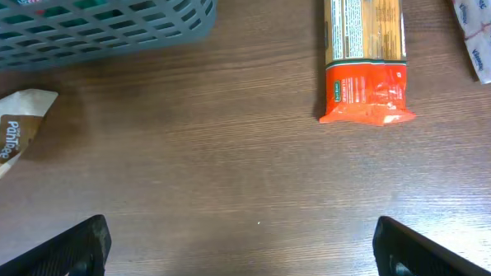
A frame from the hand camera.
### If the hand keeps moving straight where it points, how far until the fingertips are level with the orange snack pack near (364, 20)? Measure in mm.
252 mm

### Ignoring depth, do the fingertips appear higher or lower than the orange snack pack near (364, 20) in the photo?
Lower

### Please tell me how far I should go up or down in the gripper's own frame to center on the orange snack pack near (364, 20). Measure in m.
Up: 0.061 m

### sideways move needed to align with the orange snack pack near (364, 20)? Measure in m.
Right: 0.136 m

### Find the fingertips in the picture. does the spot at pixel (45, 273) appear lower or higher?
Lower

